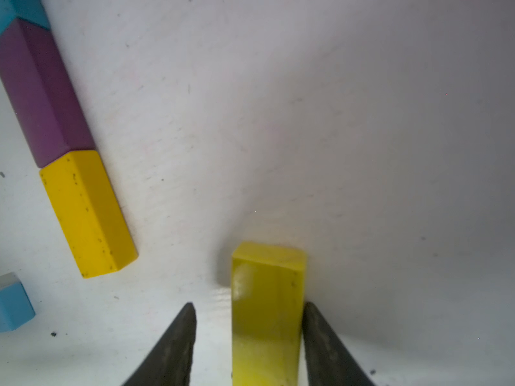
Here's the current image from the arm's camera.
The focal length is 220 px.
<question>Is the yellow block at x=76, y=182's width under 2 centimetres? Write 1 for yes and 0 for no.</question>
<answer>0</answer>
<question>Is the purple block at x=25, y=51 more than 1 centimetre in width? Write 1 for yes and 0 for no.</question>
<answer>1</answer>
